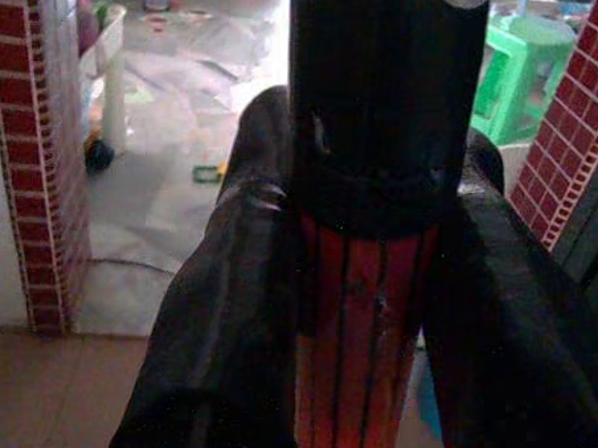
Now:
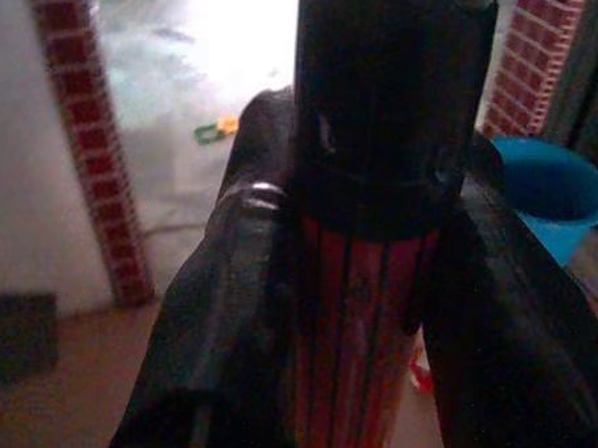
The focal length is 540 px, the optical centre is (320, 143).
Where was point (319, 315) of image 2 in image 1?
on the gripper
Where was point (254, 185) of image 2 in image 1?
on the gripper
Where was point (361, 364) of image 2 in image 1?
on the gripper
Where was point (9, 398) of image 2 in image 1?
out of view
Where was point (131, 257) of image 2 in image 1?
[50, 283]
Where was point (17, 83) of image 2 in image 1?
out of view
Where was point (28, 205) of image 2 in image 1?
out of view
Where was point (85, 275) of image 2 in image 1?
[0, 290]
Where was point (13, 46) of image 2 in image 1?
out of view
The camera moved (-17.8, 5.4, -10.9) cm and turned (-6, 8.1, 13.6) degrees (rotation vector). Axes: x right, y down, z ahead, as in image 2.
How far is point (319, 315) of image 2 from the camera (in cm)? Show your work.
Same point in image 1: it moves with the camera, so can't triangulate
Estimated depth ~ 8.0 cm
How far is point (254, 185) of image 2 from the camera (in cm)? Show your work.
Same point in image 1: it moves with the camera, so can't triangulate
Estimated depth ~ 7.5 cm
